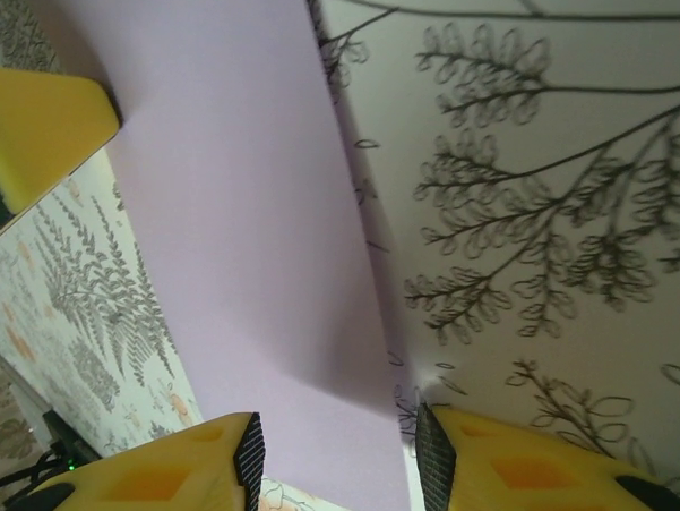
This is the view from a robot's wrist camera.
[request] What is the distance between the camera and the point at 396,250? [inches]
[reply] 3.3 in
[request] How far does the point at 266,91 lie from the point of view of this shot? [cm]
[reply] 8.8 cm
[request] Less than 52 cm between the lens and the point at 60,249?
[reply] Yes
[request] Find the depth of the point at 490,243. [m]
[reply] 0.070 m
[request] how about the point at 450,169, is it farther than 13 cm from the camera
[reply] No
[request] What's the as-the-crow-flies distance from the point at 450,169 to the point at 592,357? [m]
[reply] 0.036 m
